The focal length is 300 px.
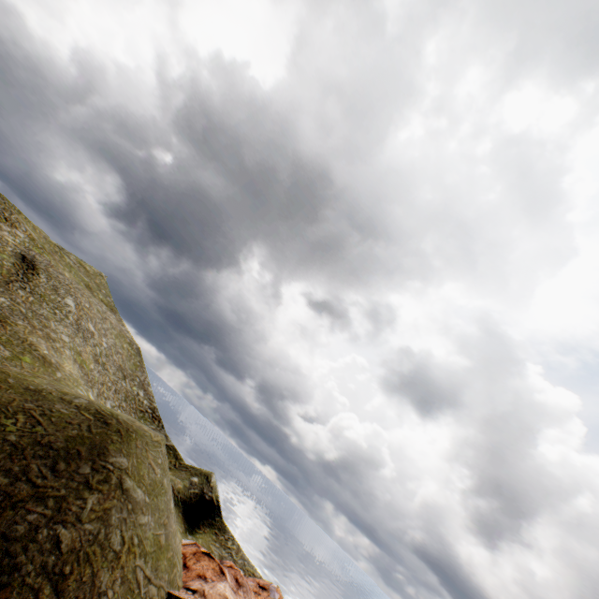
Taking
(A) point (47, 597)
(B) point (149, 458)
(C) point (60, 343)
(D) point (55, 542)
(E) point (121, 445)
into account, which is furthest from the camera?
(C) point (60, 343)

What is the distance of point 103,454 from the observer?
18656 mm

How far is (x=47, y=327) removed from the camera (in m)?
33.5

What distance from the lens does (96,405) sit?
22.7m

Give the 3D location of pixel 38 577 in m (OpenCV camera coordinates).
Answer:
(-11.29, 12.02, 12.98)

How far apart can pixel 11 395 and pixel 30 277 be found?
83.4 ft

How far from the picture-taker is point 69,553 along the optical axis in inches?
561

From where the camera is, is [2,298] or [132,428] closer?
[132,428]

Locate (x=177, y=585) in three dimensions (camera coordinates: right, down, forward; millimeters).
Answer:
(-8067, 18885, 19781)

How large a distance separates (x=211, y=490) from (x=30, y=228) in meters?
50.7

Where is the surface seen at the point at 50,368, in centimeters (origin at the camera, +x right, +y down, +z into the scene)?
(-2250, 621, 2702)

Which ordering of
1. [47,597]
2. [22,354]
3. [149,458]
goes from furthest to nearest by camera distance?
1. [22,354]
2. [149,458]
3. [47,597]

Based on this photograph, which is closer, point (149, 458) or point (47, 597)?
point (47, 597)

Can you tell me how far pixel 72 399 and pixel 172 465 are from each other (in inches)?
962

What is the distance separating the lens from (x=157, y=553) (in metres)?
18.7

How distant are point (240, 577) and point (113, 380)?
1219 inches

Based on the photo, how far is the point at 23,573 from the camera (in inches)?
497

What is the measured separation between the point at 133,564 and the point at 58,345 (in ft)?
83.3

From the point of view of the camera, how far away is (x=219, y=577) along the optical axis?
2269 cm

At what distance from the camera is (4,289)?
31.5 m

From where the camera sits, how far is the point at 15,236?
43.0 metres

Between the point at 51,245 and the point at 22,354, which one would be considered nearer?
the point at 22,354

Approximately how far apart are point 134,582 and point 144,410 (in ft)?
113
